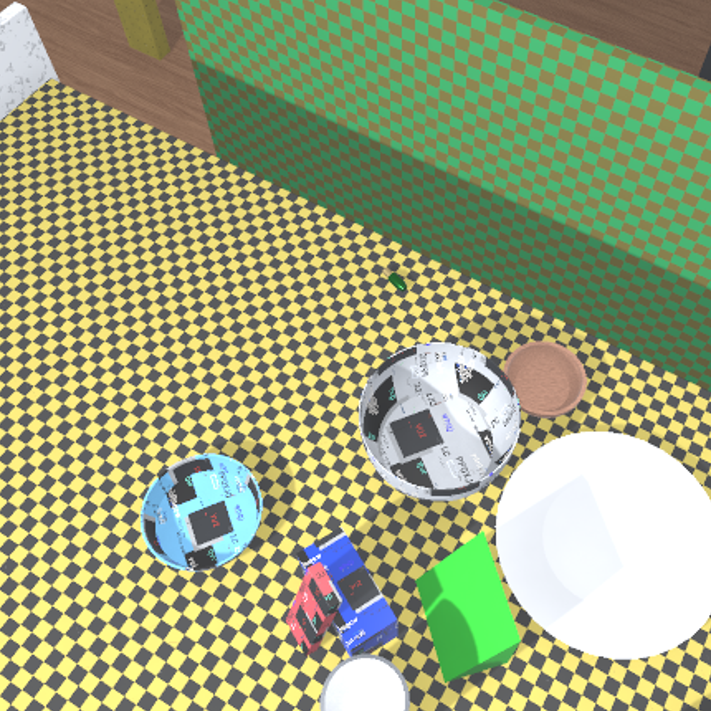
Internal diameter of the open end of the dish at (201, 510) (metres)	0.117
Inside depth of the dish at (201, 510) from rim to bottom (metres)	0.024
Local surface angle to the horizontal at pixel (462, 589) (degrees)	59
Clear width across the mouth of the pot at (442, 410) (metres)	0.164
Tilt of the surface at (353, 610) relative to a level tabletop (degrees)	0
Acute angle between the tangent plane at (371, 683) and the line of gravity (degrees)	90
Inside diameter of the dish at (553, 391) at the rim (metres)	0.086
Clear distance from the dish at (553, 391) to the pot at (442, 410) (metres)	0.017
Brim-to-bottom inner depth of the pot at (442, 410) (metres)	0.078
